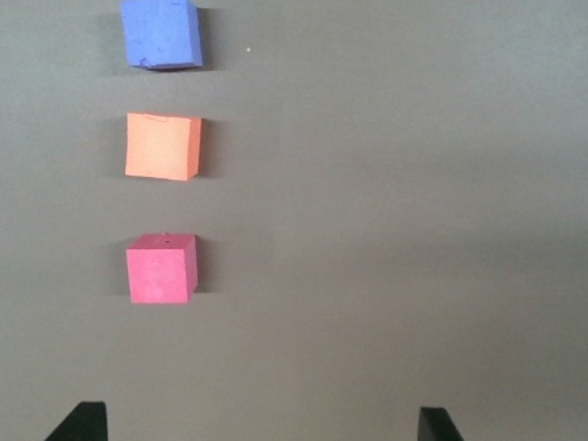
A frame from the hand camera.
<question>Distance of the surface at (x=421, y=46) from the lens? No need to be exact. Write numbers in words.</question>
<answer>Five hundred fifty millimetres</answer>
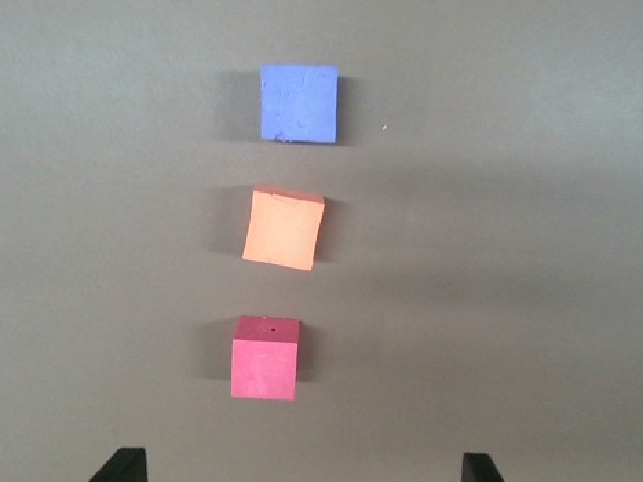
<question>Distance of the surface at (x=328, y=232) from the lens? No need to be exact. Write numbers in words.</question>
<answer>Five hundred twenty-six millimetres</answer>
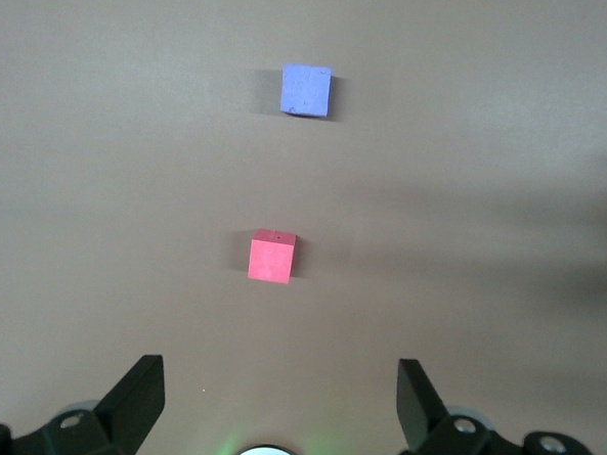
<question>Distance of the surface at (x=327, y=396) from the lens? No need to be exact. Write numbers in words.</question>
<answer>Six hundred eighty-two millimetres</answer>
